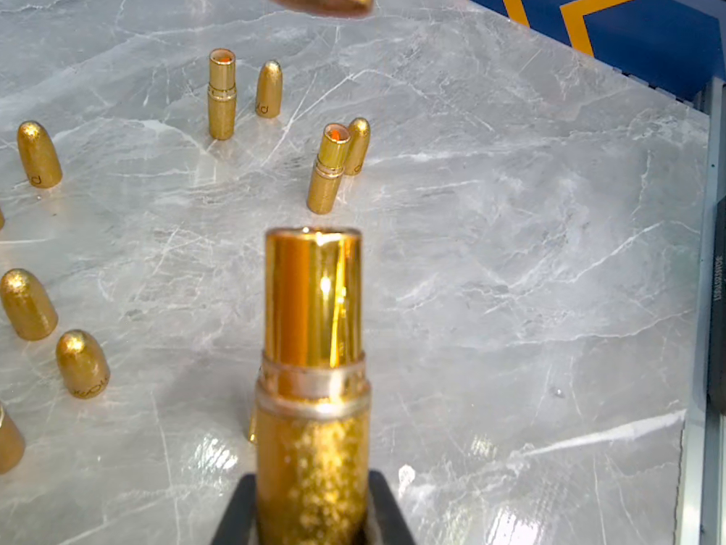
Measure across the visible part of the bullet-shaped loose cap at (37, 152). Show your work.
Physical span: about 4.0 cm
Edges: (28, 121), (48, 188)
Span in the image = sqrt((48 - 28)^2 + (188 - 121)^2) = 70 px
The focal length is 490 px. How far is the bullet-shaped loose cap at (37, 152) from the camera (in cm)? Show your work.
Distance from the camera = focal length * physical span / span in the image = 490 * 4.0 / 70 = 28.0 cm
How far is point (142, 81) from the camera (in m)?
0.375
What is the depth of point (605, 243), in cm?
35.2
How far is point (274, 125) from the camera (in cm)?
36.9
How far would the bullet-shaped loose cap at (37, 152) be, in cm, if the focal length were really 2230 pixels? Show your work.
Distance from the camera = focal length * physical span / span in the image = 2230 * 4.0 / 70 = 127.4 cm
